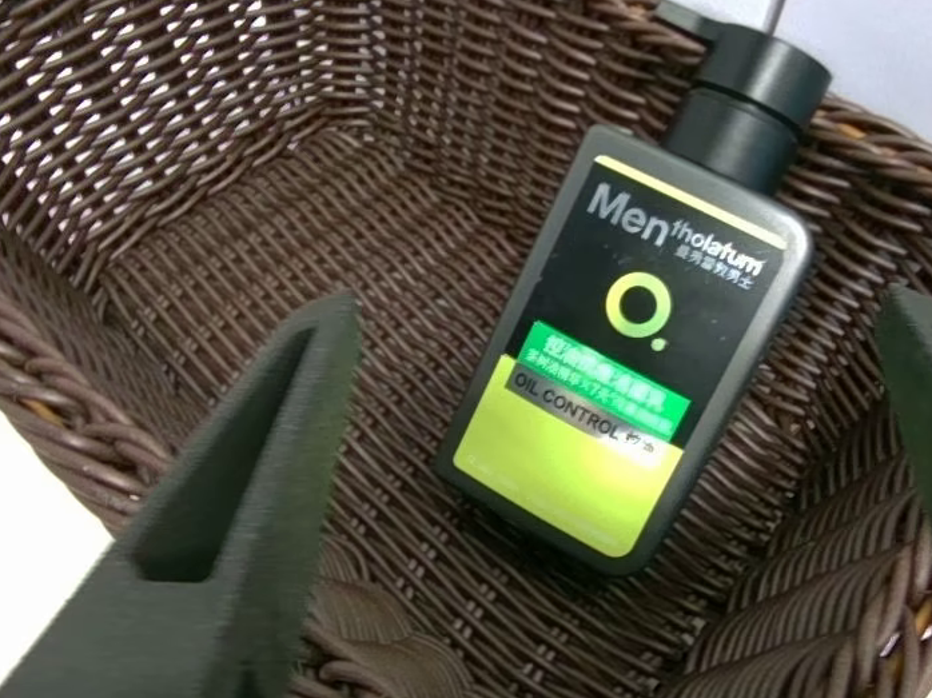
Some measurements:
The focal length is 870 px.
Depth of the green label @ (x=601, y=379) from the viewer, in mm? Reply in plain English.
Along the camera's viewing axis, the green label @ (x=601, y=379) is 215 mm out.
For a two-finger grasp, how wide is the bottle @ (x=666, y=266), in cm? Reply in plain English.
The estimated width of the bottle @ (x=666, y=266) is 6.2 cm.
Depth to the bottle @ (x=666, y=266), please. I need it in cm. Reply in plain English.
Relative to the camera, the bottle @ (x=666, y=266) sits at a depth of 20.9 cm.
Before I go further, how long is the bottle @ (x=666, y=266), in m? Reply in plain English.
The actual length of the bottle @ (x=666, y=266) is close to 0.135 m.
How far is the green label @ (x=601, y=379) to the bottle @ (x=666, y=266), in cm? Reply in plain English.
The real-world distance between the green label @ (x=601, y=379) and the bottle @ (x=666, y=266) is approximately 3.2 cm.
